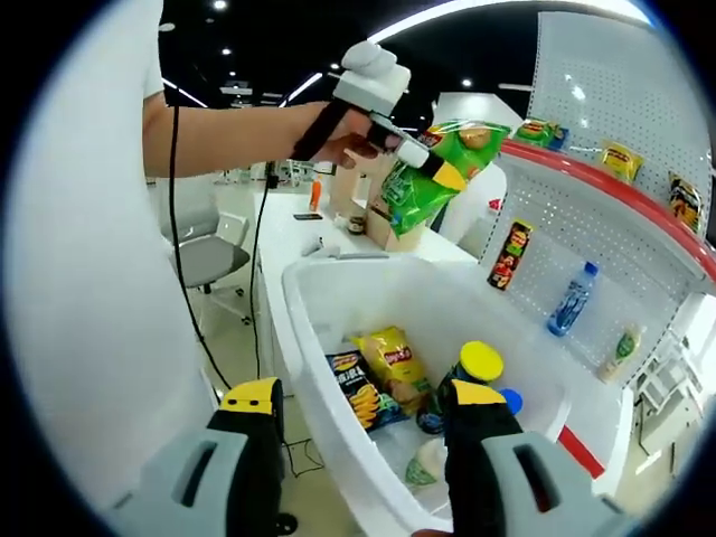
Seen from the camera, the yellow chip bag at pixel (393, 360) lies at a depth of 42.6 cm.
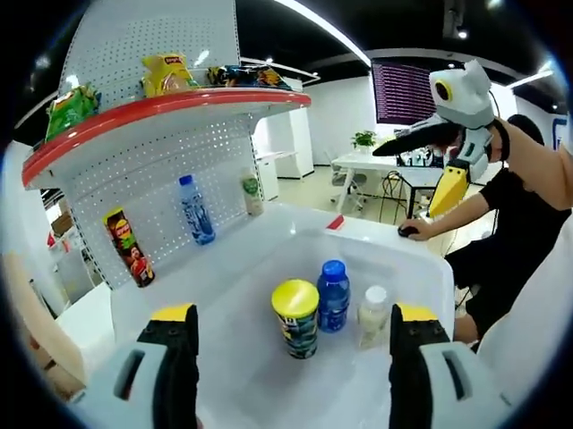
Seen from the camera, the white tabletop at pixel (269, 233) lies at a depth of 53.7 cm.
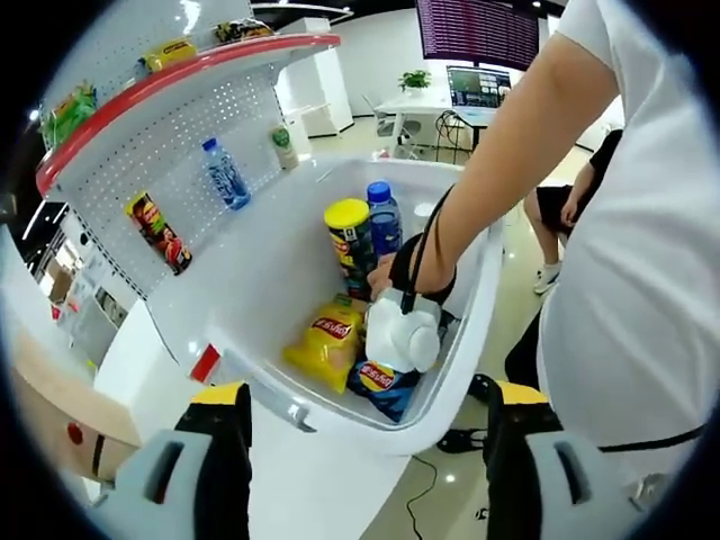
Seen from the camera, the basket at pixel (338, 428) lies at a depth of 14.5 cm.
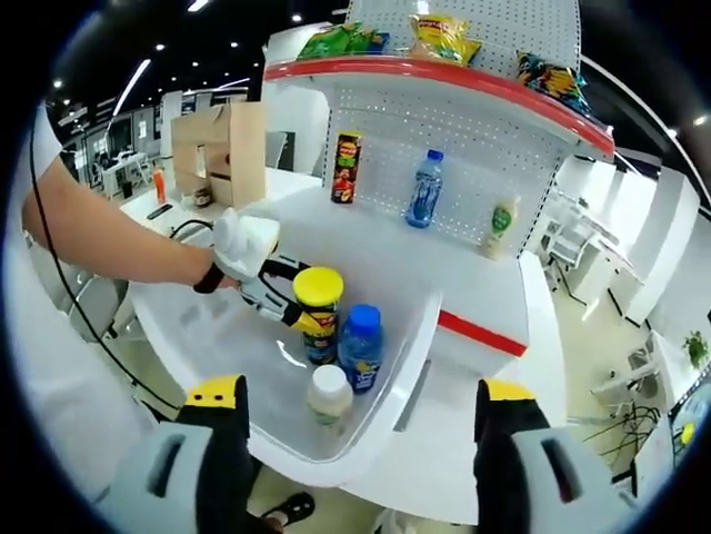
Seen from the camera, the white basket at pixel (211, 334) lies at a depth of 41.0 cm.
